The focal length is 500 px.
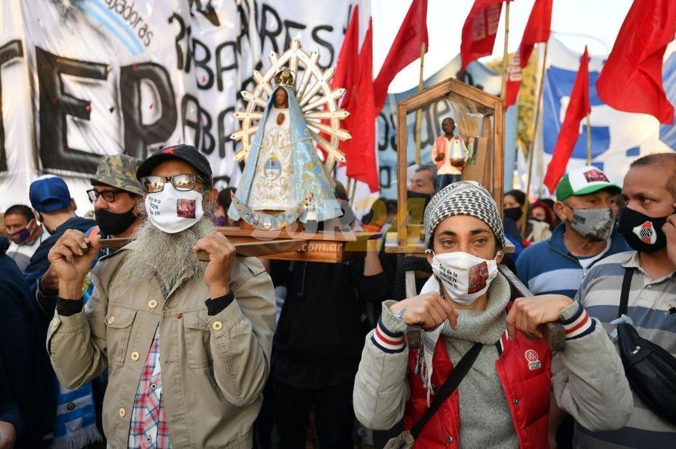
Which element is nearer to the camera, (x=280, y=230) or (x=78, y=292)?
(x=78, y=292)

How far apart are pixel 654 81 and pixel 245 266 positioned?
4.54 meters

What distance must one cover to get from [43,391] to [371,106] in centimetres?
449

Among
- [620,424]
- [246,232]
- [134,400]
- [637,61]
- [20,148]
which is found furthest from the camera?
[20,148]

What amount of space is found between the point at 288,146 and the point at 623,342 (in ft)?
6.44

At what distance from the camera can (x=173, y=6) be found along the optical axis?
680 cm

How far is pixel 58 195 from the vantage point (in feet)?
11.9

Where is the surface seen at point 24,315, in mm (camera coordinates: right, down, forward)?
(-1498, 436, 2363)

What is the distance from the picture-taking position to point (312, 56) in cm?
306

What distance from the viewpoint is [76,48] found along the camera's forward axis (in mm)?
6156

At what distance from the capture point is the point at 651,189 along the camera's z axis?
2137mm

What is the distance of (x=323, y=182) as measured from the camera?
289 cm

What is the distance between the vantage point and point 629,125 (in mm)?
9188

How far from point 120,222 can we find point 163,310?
926mm

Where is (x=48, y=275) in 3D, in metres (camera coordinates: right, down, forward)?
(-1.46, 0.26, 2.49)

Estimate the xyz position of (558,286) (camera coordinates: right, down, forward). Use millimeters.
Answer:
(1335, 379, 3004)

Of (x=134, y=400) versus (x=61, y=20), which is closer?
(x=134, y=400)

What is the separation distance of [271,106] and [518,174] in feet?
40.8

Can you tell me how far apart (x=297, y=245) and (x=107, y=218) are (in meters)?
1.08

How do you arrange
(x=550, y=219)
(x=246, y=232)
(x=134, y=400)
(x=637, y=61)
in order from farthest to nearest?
(x=550, y=219) > (x=637, y=61) > (x=246, y=232) > (x=134, y=400)

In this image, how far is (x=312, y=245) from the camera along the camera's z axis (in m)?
2.61

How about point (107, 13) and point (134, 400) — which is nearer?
point (134, 400)

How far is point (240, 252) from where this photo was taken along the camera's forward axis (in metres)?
1.96
